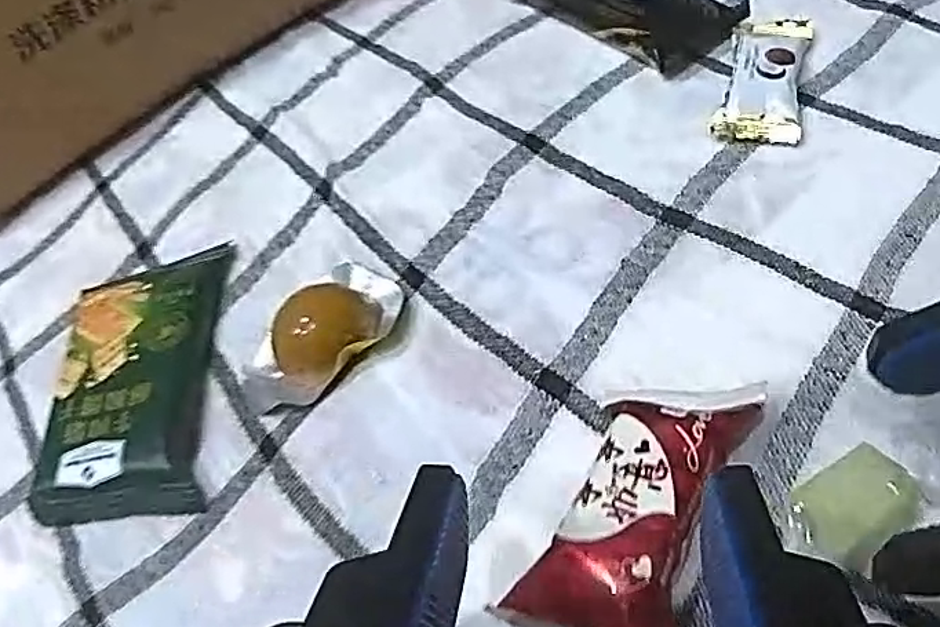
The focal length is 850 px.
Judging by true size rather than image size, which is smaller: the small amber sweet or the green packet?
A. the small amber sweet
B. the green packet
A. the small amber sweet
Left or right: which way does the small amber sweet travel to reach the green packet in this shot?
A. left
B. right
A. left
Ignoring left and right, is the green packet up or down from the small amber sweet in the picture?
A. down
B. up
A. down
